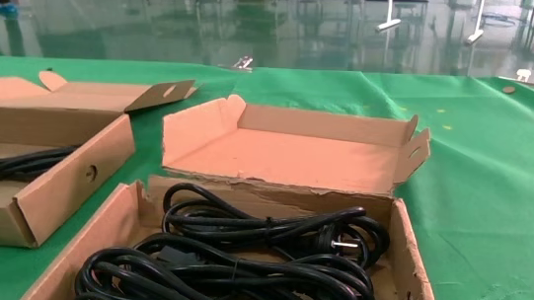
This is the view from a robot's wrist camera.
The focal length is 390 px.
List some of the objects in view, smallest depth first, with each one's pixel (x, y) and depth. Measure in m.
1. black power cable: [28, 167]; 0.418 m
2. open cardboard box: [57, 112]; 0.467 m

